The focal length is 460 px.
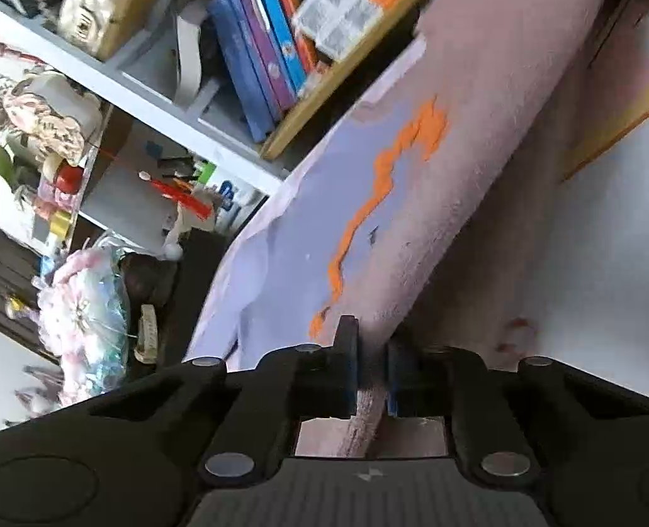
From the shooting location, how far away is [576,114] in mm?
185

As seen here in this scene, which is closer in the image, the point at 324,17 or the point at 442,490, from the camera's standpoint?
the point at 442,490

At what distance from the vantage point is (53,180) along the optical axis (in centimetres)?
81.6

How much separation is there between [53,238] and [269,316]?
2.845 feet

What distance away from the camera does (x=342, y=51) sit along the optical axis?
521 millimetres

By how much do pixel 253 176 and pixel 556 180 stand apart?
1.747 feet

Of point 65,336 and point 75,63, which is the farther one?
point 65,336

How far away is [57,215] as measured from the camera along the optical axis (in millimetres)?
939

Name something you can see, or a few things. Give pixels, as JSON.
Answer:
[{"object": "sweater", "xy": [478, 100]}]

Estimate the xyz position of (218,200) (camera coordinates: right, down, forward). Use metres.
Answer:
(-0.205, -0.119, 0.887)

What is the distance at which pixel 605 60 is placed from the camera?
17.9 cm

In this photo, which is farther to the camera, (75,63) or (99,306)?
(99,306)

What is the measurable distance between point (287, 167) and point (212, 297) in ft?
0.759

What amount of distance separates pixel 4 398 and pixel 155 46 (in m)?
2.381

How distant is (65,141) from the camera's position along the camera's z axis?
66.9 centimetres

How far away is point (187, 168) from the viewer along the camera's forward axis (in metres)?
0.922

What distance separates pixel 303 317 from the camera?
1.115ft

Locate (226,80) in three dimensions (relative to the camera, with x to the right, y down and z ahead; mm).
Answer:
(-161, -289, 703)
